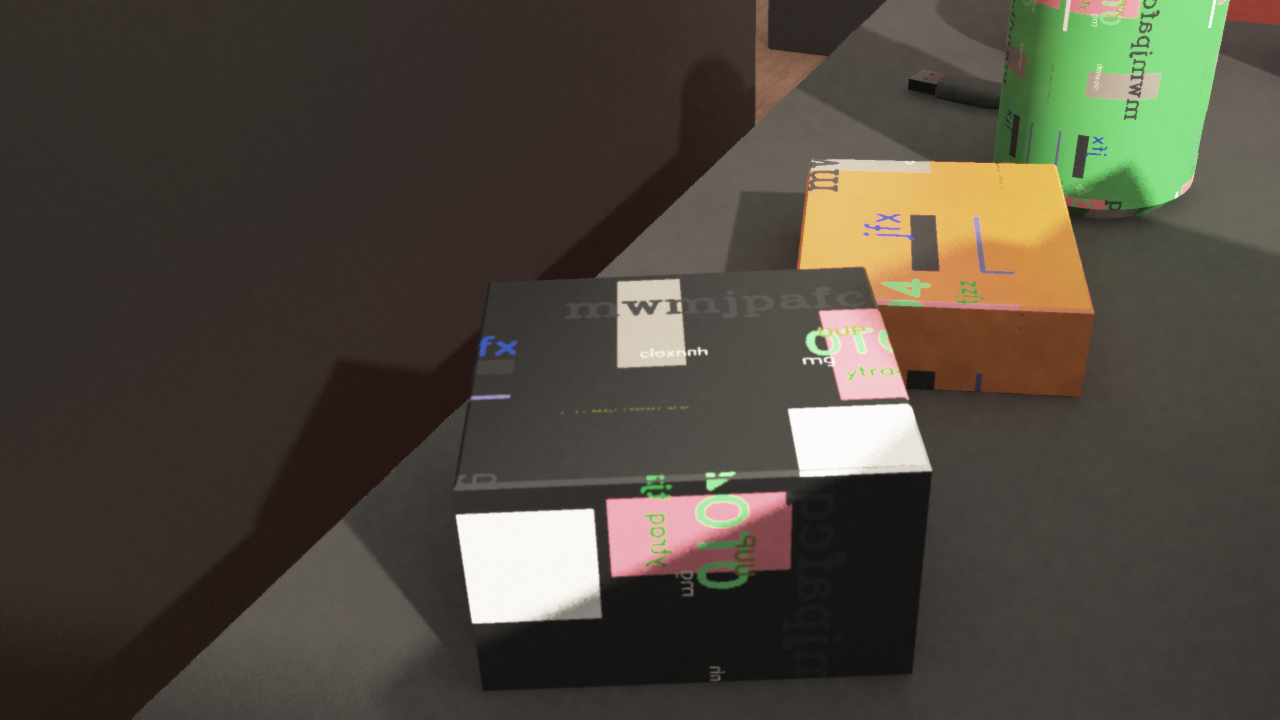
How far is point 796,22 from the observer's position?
242.5cm

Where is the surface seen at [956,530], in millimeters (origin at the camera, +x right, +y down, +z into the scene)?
(70, 38, 292)

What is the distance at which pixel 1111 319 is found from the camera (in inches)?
14.33

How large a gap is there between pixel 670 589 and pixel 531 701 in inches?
1.49

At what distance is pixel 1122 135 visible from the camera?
1.291ft

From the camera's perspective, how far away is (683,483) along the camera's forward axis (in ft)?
0.753

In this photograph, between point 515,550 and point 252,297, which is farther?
point 252,297

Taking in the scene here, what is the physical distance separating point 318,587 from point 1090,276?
23.7 centimetres

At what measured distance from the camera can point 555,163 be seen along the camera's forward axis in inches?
20.54

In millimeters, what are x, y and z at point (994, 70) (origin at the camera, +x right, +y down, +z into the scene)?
(142, -116, 527)

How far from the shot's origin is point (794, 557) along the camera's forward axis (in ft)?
0.784

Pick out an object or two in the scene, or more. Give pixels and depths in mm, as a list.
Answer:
- plug (958, 88): 495 mm

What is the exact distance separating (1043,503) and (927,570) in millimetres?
37

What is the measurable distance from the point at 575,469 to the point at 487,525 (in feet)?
0.062

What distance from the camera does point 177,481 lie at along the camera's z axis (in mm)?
367

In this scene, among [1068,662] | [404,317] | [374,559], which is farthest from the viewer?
[404,317]

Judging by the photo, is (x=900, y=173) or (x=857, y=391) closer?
(x=857, y=391)

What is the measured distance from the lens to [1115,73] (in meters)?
0.384
